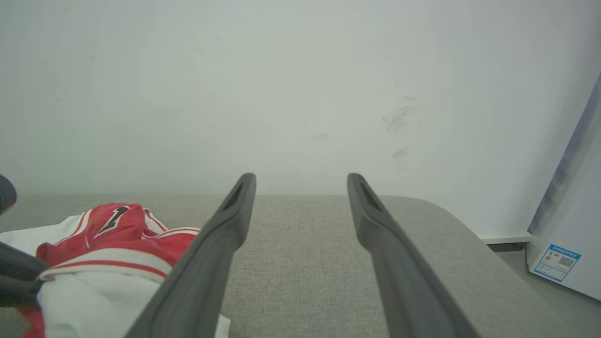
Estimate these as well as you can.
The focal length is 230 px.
<question>Which is nearer in depth, the white wall at pixel column 301, row 93 or the point at column 534, row 326?</question>
<answer>The point at column 534, row 326.</answer>
<question>I want to know how far the point at column 74, row 168 is from the camera. In m, please.</question>
<answer>0.597 m.</answer>
<question>Need the closer of the point at column 556, row 145 and the point at column 360, row 223 to the camera.</question>
<answer>The point at column 360, row 223.</answer>
<question>Is the point at column 203, row 208 located more distant from the camera compared to the point at column 374, row 311?</question>
<answer>Yep.</answer>
<question>How far off is the point at column 382, row 122 from whoever took this picture? In m, please.</question>
<answer>0.582 m.</answer>
<question>Distance from the point at column 203, row 208 to the white wall at pixel column 301, row 93? In m, please.</question>
<answer>0.337 m.</answer>
